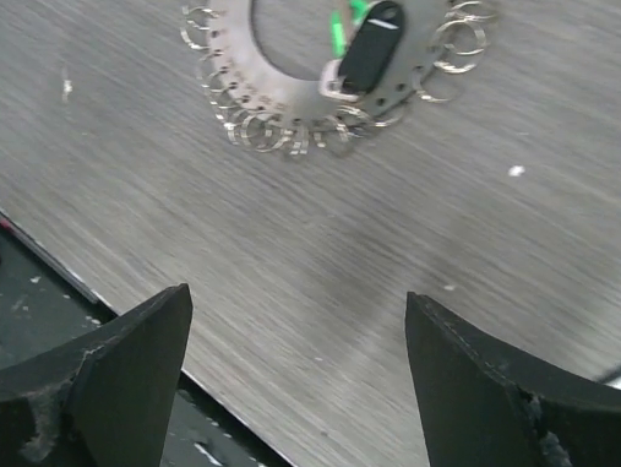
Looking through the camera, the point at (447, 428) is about 0.107 m away.
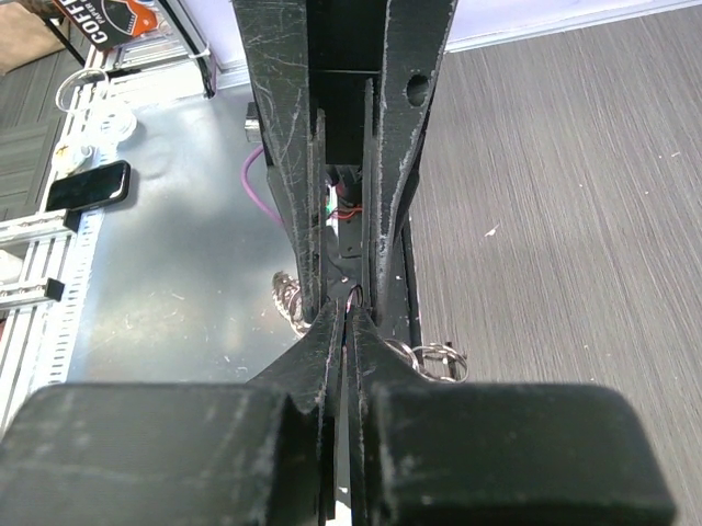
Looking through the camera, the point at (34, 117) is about 2.092 m away.
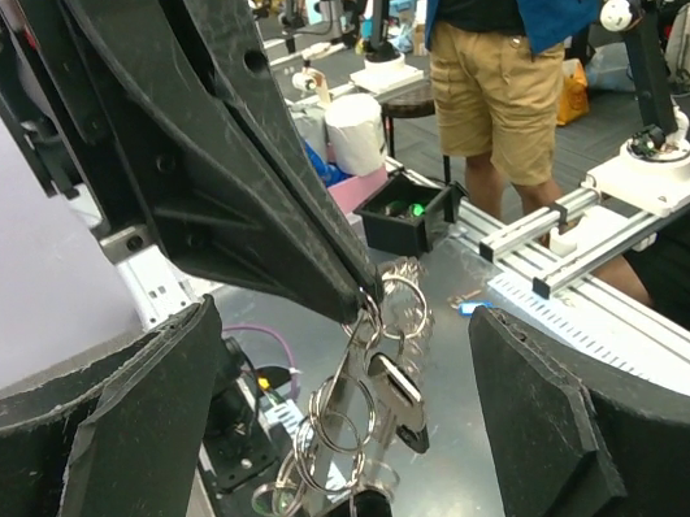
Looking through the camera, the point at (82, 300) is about 0.786 m away.
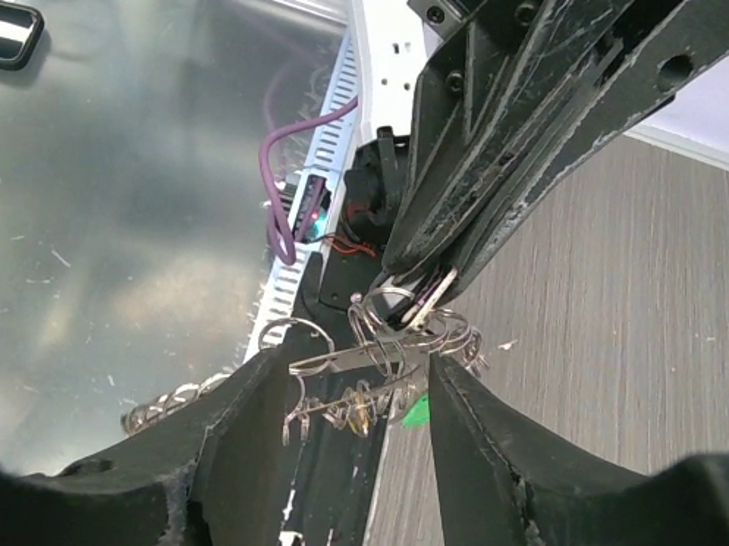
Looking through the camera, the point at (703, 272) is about 0.655 m away.
